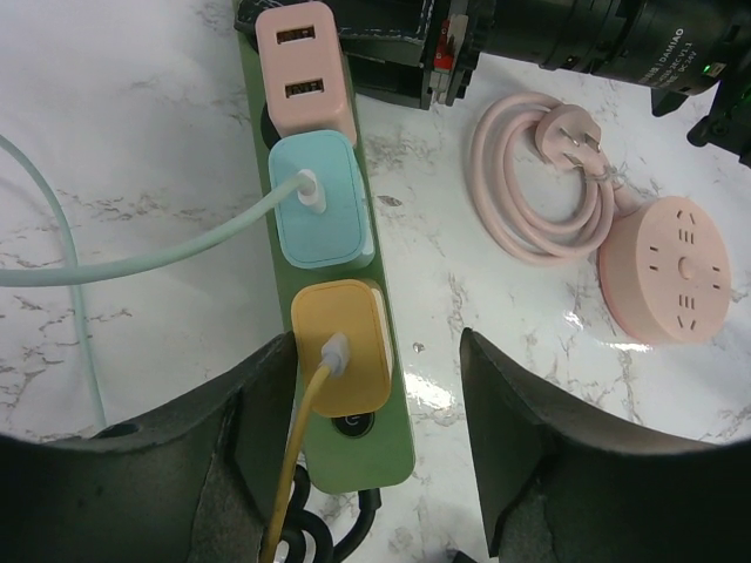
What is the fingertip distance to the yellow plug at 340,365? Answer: About 1.9 cm.
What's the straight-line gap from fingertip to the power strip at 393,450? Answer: It's 6.7 cm.
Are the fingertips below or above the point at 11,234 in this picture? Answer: The fingertips appear below the point at 11,234 in the picture.
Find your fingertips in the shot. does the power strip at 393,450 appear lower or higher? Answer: The power strip at 393,450 is lower in the shot.
